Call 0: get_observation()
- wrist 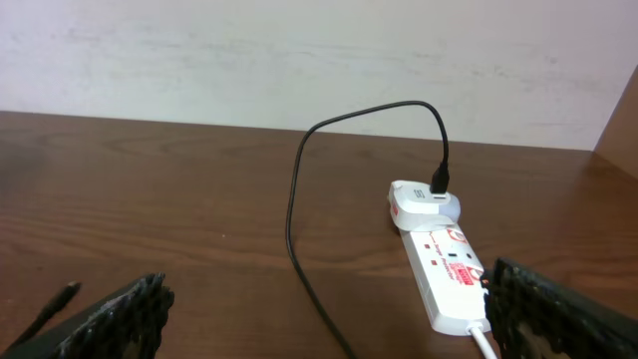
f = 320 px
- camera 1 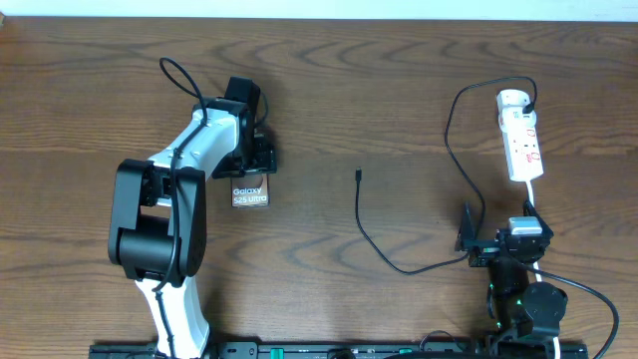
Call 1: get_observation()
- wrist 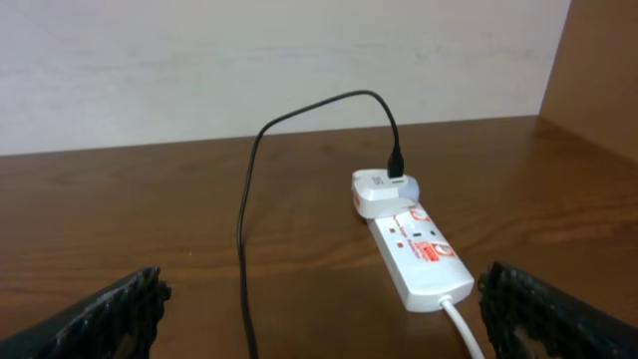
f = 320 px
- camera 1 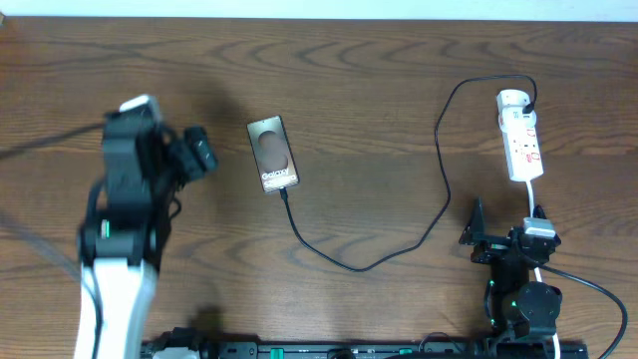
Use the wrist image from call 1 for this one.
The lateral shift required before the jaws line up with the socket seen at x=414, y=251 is 92 millimeters to the right.
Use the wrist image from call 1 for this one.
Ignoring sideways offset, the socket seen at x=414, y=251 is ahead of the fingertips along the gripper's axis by 178 millimeters.
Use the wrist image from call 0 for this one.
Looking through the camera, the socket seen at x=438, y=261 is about 303 millimeters away.
